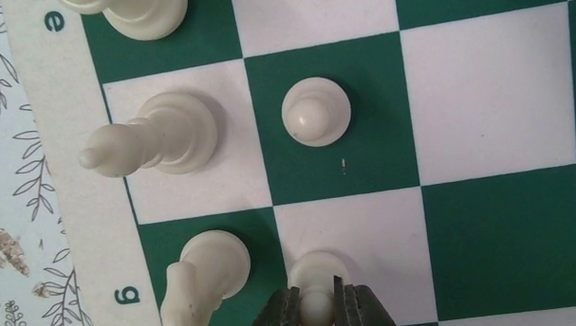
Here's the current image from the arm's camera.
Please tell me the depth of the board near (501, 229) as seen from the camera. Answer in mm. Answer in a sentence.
The z-distance from the camera to the board near (501, 229) is 97 millimetres.
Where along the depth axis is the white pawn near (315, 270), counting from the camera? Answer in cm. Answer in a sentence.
From where the picture was taken, the white pawn near (315, 270) is about 10.2 centimetres away.
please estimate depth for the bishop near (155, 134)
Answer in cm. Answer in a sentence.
The depth of the bishop near (155, 134) is 8.3 centimetres.
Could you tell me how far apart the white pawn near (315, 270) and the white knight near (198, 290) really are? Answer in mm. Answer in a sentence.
A straight line from the white pawn near (315, 270) to the white knight near (198, 290) would be 30 millimetres long.
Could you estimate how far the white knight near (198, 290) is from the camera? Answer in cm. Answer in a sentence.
From where the picture was taken, the white knight near (198, 290) is about 8.7 centimetres away.
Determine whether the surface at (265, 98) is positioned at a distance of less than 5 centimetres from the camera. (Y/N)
N.
